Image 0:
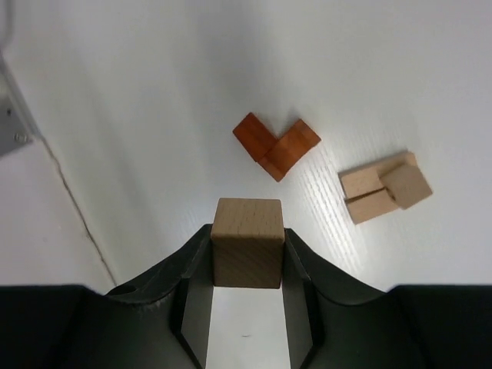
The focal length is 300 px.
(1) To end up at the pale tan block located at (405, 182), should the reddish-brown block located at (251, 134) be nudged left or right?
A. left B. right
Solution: B
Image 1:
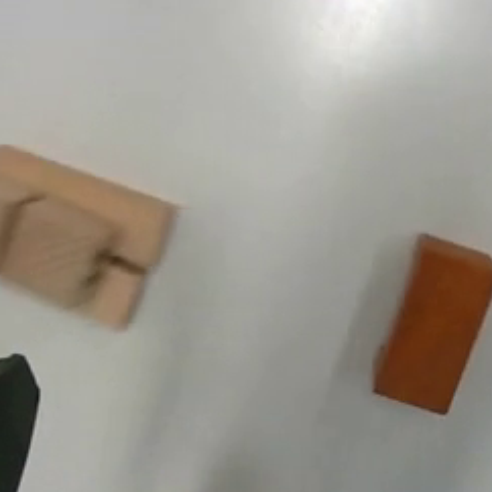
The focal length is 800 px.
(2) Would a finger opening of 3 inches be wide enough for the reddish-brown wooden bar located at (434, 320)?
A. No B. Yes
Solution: B
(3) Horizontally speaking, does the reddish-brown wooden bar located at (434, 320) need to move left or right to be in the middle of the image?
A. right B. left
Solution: B
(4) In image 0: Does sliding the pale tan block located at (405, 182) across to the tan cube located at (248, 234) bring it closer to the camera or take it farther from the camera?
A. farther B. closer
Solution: B
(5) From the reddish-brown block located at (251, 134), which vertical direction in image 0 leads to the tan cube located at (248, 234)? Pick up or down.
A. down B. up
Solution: A
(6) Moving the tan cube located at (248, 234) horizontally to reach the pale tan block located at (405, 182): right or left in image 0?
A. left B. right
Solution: B
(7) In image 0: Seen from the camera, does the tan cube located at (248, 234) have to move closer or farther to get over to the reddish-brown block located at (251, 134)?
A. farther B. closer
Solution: A
